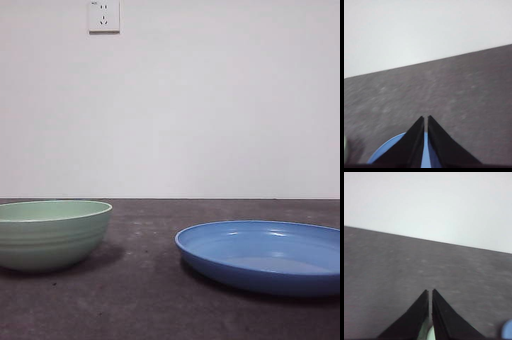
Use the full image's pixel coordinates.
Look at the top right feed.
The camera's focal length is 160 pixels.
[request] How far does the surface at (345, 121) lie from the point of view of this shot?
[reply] Approximately 24 inches.
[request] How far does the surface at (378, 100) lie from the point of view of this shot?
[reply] Approximately 26 inches.
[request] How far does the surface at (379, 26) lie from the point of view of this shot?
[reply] Approximately 30 inches.
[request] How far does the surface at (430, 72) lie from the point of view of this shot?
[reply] Approximately 28 inches.
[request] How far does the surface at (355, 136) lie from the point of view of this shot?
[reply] Approximately 20 inches.
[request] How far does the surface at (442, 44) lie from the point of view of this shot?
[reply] Approximately 29 inches.
